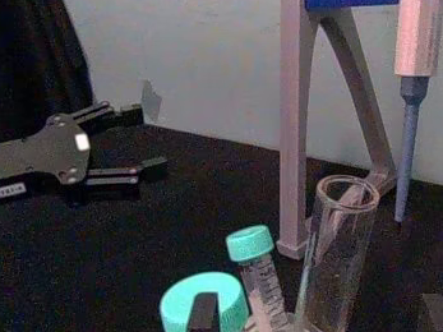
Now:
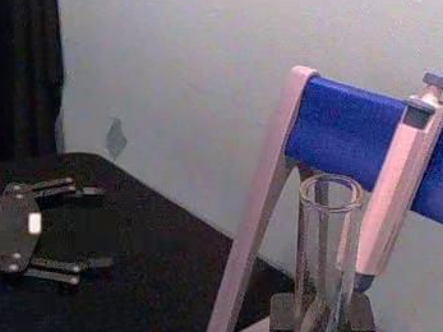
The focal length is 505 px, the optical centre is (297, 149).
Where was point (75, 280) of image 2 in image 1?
[135, 180]
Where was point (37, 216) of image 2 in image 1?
[83, 136]
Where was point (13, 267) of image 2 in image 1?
[72, 179]
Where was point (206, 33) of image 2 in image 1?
out of view
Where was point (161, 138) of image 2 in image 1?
[190, 80]
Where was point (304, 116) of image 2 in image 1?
out of view
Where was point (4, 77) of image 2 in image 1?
[31, 74]
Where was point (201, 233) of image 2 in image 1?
[253, 154]
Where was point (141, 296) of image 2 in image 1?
[209, 215]
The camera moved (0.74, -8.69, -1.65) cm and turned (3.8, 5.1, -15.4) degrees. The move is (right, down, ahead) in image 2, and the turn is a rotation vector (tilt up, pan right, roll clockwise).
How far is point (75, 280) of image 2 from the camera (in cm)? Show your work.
In image 1: (135, 180)
Lens distortion: small
Without the rotation = (135, 180) rotated by (-3.8, -5.1, 15.4) degrees = (77, 163)
Disparity in y = 163 − 280 = -117 px
Pixels from centre = 163 − 149 = 14 px
Depth = (focal length × move down − pixels from centre × move ahead) ÷ disparity = (505 × (-8.69) − 14 × (-1.65)) ÷ (-117) = (-4388.45 − (-23.1)) ÷ (-117) = -4365.35 ÷ (-117) = 37.3 cm
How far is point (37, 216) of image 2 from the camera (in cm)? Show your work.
In image 1: (83, 136)
Lens distortion: small
Without the rotation = (83, 136) rotated by (-3.8, -5.1, 15.4) degrees = (36, 105)
Disparity in y = 105 − 216 = -111 px
Pixels from centre = 105 − 149 = -44 px
Depth = (focal length × move down − pixels from centre × move ahead) ÷ disparity = (505 × (-8.69) − (-44) × (-1.65)) ÷ (-111) = (-4388.45 − 72.6) ÷ (-111) = -4461.05 ÷ (-111) = 40.2 cm
